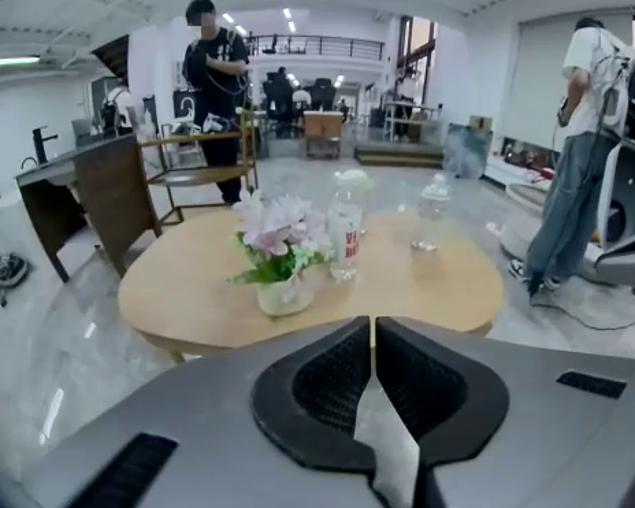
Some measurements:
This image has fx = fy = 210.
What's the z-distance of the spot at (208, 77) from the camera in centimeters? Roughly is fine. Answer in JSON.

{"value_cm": 91}

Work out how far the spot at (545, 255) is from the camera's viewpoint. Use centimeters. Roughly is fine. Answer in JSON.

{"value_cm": 64}

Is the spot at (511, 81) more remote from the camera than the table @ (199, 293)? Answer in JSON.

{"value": true}

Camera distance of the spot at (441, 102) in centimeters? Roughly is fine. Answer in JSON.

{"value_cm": 279}

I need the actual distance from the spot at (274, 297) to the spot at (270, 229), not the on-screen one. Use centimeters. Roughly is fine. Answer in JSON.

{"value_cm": 12}

